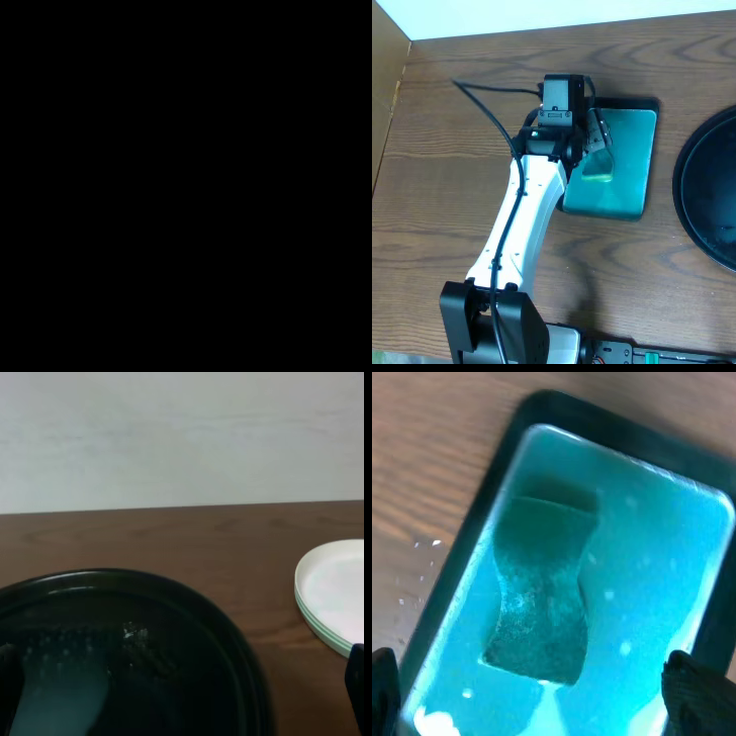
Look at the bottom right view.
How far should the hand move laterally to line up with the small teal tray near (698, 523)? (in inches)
4.9 in right

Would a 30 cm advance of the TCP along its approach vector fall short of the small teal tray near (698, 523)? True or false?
False

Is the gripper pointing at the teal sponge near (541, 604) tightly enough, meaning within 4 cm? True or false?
False

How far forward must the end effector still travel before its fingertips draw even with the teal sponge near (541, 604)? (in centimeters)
11.0 cm

